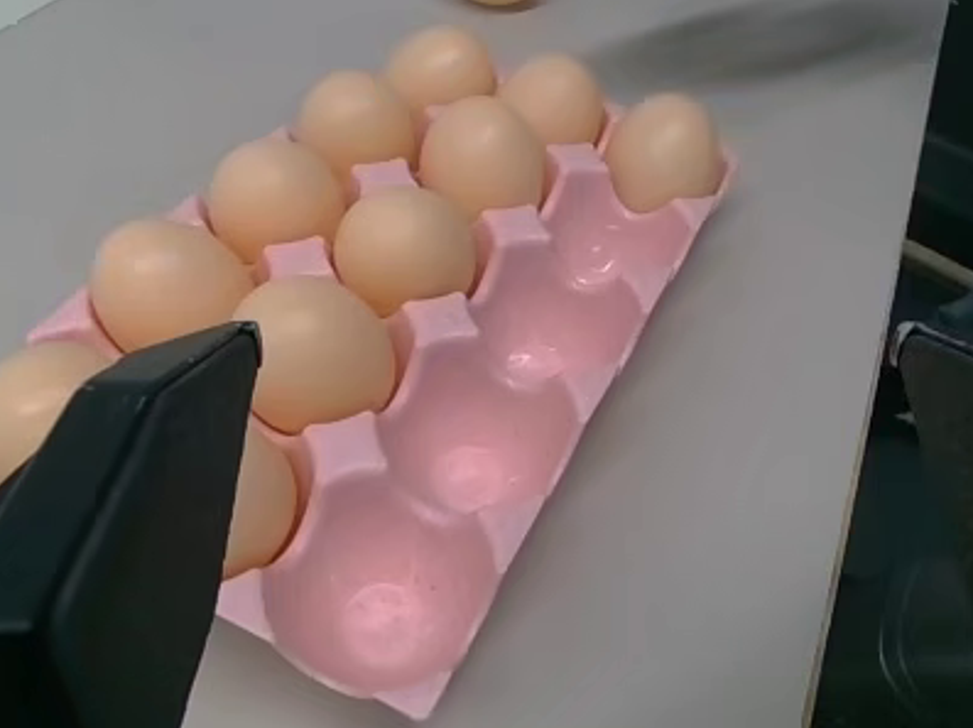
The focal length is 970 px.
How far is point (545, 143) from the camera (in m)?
0.318
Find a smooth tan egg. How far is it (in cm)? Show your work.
Position in the image: (665, 150)
Edges: (607, 165), (716, 136)
Apparent size = √((716 - 607)² + (165 - 136)²) = 113 px
Real size ≈ 3.7 cm
Distance = focal length · real size / apparent size = 970 · 3.7 / 113 = 31.8 cm
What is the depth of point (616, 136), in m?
0.316
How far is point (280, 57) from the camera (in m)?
0.394
